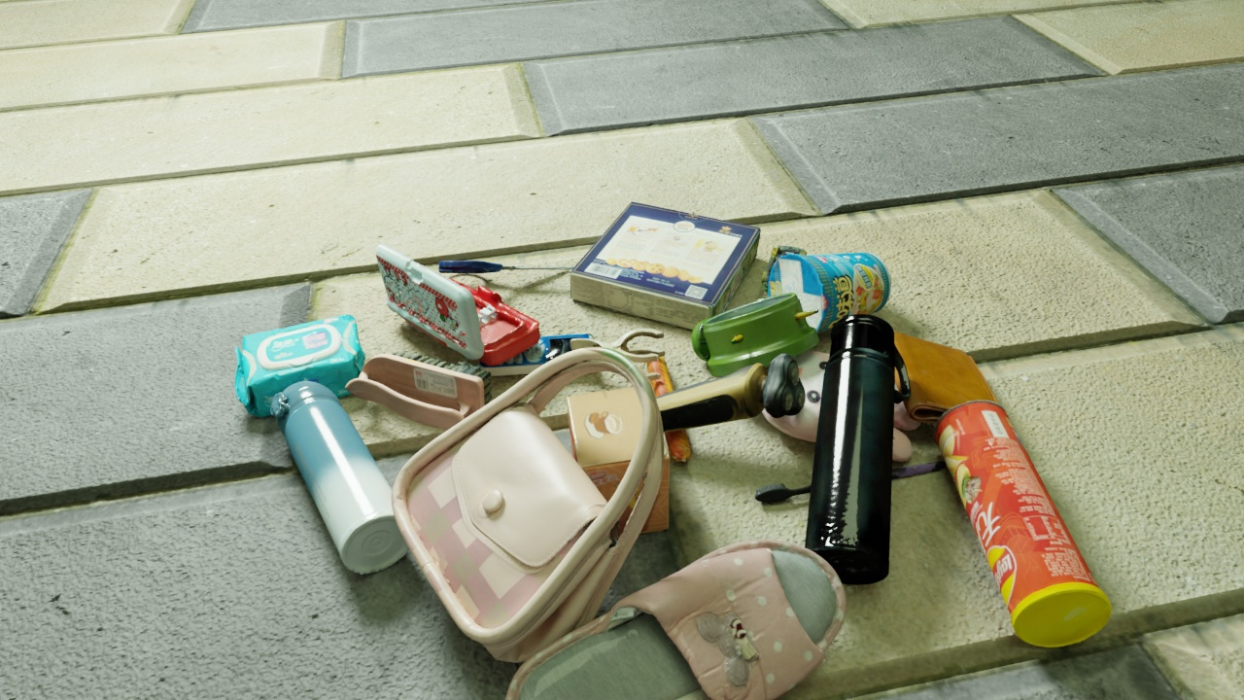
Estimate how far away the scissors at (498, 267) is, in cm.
108.2
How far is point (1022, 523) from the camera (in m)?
0.715
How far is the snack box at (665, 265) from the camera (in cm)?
108.4
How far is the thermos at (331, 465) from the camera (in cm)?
81.6
